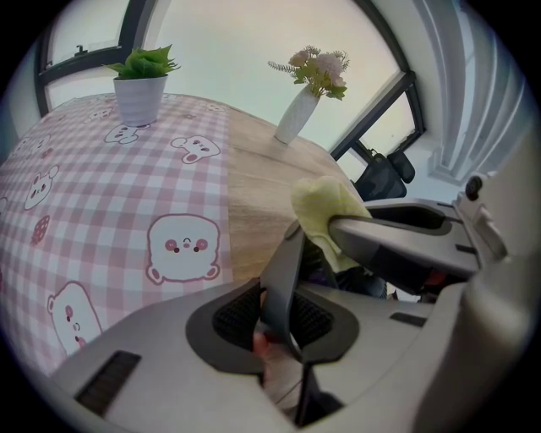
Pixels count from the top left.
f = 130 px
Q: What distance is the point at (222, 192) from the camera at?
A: About 17.7 centimetres.
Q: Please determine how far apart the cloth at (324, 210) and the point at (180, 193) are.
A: About 16.7 centimetres.
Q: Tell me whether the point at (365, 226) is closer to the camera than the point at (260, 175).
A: Yep.
